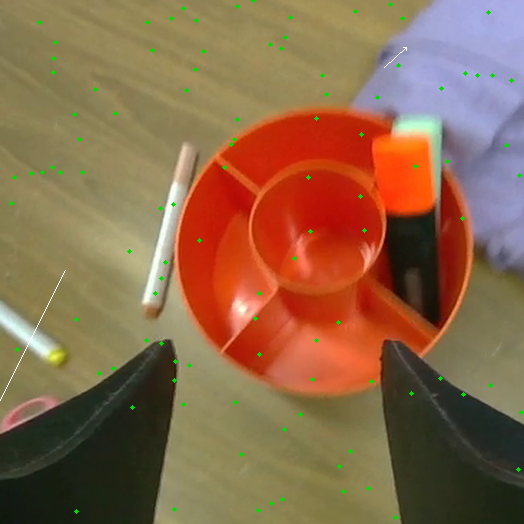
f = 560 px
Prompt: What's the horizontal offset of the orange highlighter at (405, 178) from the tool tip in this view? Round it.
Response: 2 in to the right

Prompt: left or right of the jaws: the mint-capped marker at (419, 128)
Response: right

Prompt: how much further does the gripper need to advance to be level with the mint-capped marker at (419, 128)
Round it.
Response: roughly 6 in

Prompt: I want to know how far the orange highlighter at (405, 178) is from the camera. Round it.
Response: roughly 10 in

